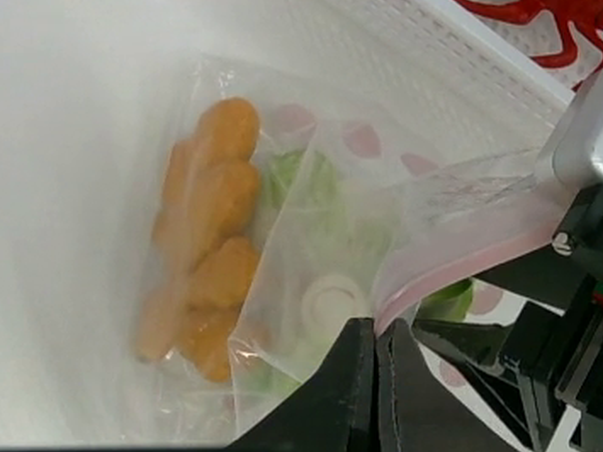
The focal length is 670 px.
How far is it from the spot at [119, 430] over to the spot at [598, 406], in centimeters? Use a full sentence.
In the real scene, the spot at [119, 430] and the spot at [598, 406] are separated by 23.5 cm, point to point.

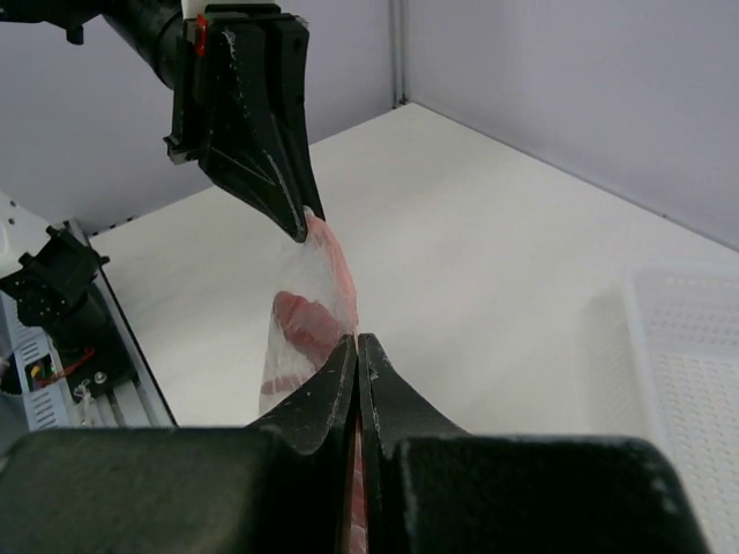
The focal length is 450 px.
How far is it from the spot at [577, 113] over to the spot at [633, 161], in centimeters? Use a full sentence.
In the real scene, the spot at [577, 113] and the spot at [633, 161] are separated by 11.6 cm, point to point.

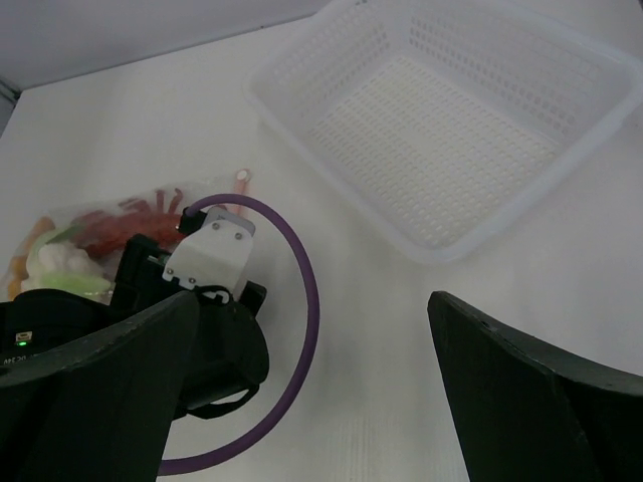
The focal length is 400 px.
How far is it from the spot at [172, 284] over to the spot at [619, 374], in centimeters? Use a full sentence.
In the real scene, the spot at [172, 284] and the spot at [619, 374] are separated by 29.7 cm, point to point.

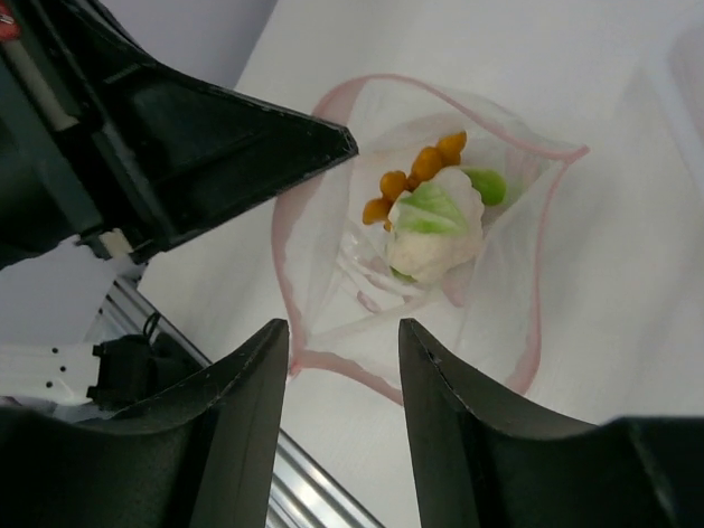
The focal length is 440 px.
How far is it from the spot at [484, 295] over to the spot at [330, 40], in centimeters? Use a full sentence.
In the real scene, the spot at [484, 295] and the spot at [330, 40] are separated by 46.3 cm, point to point.

